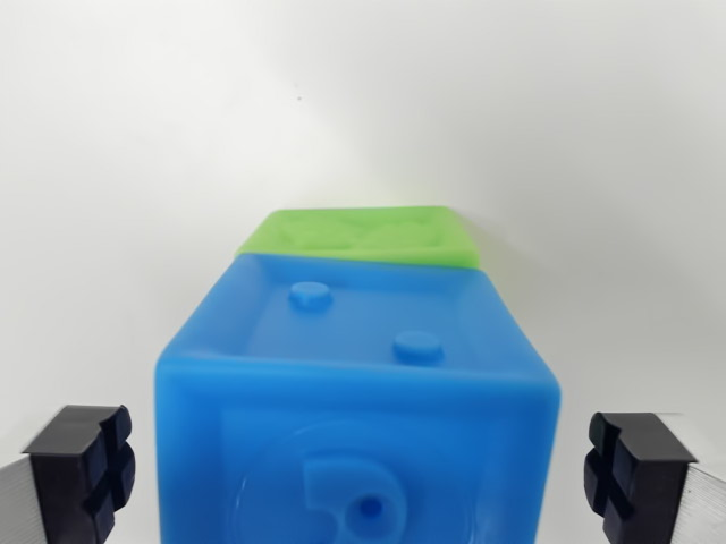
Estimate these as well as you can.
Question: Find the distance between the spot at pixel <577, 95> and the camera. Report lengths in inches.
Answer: 6.4 inches

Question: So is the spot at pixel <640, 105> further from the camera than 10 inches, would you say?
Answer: No

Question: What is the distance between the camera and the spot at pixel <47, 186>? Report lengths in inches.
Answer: 6.7 inches

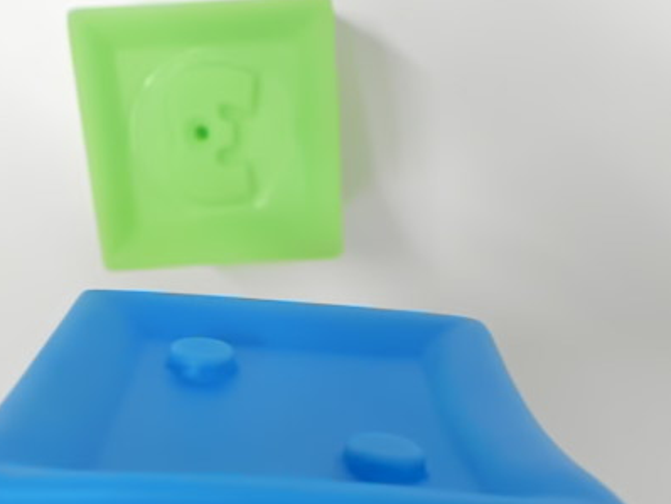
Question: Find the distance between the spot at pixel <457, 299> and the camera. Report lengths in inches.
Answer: 9.8 inches

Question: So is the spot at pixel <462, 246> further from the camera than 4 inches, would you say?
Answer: Yes

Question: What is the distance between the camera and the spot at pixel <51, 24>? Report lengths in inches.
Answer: 8.8 inches

